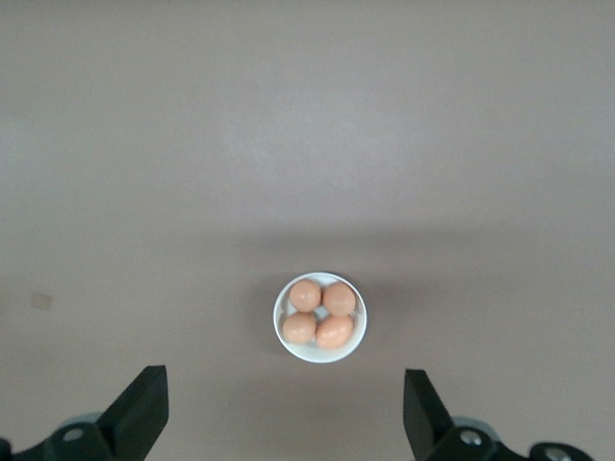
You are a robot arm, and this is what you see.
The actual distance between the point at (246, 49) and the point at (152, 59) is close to thirteen centimetres.
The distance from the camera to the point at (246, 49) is fifty-three centimetres.
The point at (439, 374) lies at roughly fifty-six centimetres from the camera.
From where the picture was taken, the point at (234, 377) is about fifty-eight centimetres away.
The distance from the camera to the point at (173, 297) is fifty-seven centimetres.
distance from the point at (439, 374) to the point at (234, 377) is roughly twenty-nine centimetres
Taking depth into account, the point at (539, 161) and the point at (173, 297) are fifty-three centimetres apart.
